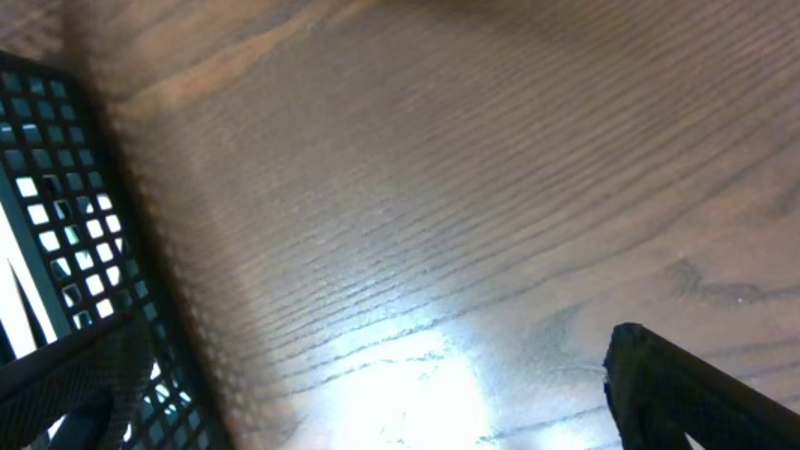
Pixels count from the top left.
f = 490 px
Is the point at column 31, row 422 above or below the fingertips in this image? below
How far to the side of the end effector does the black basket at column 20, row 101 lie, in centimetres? left 16.2
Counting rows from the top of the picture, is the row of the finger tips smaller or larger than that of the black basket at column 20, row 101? larger
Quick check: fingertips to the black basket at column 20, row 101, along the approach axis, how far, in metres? 0.141
